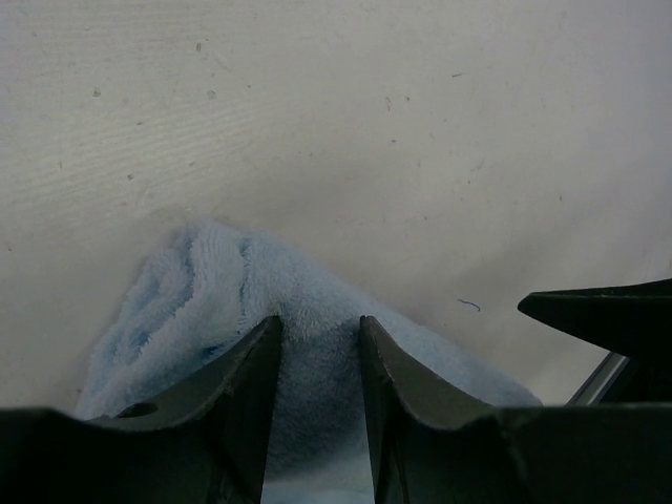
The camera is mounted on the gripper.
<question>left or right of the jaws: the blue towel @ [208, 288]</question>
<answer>Left, that's it.</answer>
